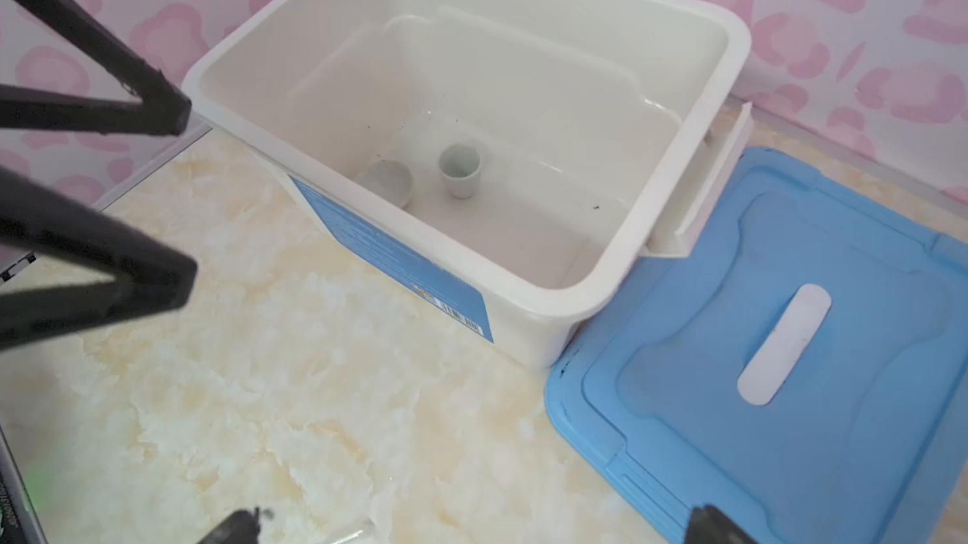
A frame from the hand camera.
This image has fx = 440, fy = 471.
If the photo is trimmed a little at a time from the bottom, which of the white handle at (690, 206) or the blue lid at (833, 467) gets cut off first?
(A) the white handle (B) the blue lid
B
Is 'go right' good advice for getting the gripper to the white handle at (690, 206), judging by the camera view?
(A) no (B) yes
B
